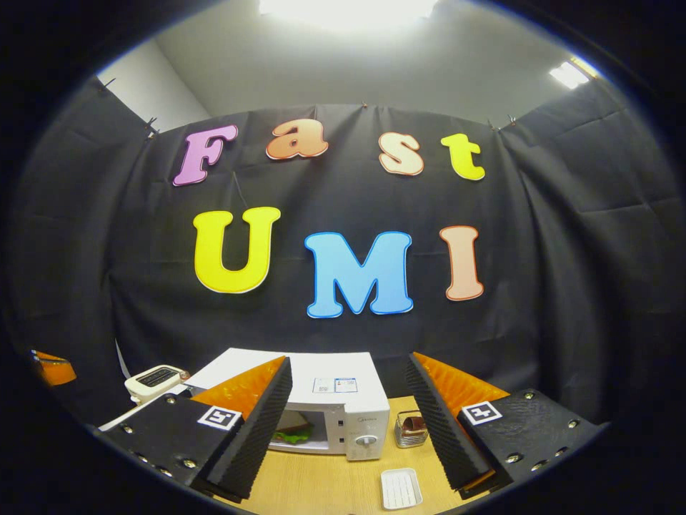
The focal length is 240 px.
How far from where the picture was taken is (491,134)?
81.0 cm

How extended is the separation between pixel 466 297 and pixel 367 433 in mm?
607

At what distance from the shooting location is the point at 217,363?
453 millimetres

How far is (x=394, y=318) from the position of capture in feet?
2.270

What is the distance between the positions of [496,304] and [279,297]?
784mm

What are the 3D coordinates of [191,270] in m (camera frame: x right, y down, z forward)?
(-0.512, 0.048, 0.648)

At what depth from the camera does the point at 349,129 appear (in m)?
0.760

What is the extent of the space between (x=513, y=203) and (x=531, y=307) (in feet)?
1.602

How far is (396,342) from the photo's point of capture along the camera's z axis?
682 millimetres

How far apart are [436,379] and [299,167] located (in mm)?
769

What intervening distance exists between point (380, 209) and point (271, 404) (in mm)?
704

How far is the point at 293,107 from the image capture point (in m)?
0.757

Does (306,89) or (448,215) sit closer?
(448,215)

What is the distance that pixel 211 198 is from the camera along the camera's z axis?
67.8cm

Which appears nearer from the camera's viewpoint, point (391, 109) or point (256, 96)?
point (391, 109)

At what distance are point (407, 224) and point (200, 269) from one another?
709 mm

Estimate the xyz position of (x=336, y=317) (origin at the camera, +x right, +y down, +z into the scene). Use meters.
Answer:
(-0.019, 0.207, 0.678)

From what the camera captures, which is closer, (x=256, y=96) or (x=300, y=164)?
(x=300, y=164)

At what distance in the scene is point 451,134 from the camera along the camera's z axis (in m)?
0.796

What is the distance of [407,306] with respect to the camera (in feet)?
2.292

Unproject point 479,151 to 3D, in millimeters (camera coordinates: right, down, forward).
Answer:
(612, -545, 788)
